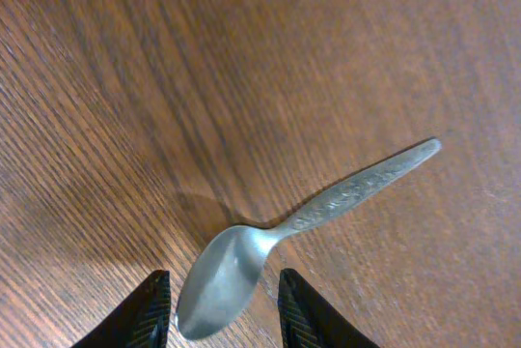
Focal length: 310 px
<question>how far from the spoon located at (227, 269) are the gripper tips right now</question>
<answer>1.7 cm.</answer>
